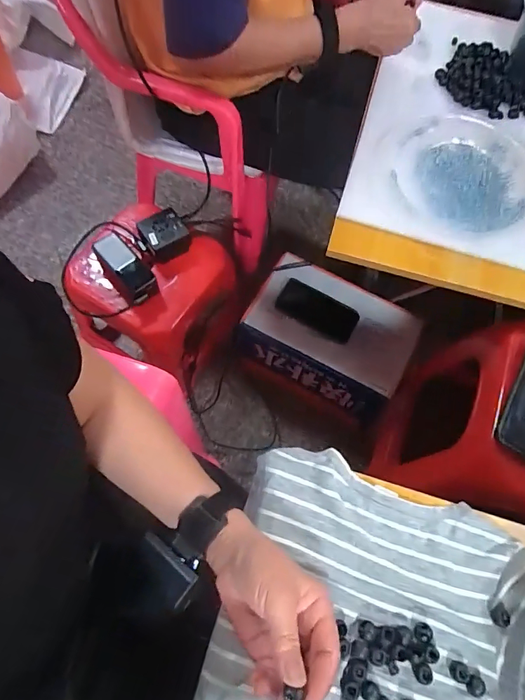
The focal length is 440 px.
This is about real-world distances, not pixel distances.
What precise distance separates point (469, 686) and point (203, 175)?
2.746ft

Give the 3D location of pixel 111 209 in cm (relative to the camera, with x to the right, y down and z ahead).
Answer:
(-40.7, -37.9, 117.3)

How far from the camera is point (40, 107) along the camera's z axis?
1250 millimetres

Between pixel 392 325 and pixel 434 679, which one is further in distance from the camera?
pixel 392 325

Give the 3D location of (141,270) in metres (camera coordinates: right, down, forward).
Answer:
(-0.214, -0.141, 0.771)

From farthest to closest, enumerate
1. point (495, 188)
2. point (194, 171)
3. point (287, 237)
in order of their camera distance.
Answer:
point (287, 237)
point (194, 171)
point (495, 188)

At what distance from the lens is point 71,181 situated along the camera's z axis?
1214 mm

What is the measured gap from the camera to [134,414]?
0.409m

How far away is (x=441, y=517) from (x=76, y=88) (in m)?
1.463

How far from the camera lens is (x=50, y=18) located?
1.321 m

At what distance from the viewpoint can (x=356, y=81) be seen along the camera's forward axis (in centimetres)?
74.3

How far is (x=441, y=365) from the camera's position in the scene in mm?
795

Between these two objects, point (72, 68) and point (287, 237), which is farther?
point (72, 68)

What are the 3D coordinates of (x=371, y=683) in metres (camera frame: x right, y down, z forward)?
(0.091, 0.280, 0.363)

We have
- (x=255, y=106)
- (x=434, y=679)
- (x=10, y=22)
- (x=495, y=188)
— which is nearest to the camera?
(x=434, y=679)

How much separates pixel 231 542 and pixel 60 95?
1.406m

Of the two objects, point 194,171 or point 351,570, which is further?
point 194,171

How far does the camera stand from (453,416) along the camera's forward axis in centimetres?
80.1

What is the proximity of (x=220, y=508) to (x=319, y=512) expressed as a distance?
0.323 ft

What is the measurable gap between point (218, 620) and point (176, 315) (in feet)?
1.756

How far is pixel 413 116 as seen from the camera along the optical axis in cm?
68.9

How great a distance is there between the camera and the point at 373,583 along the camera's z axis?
1.305ft

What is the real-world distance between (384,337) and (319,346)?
0.136m
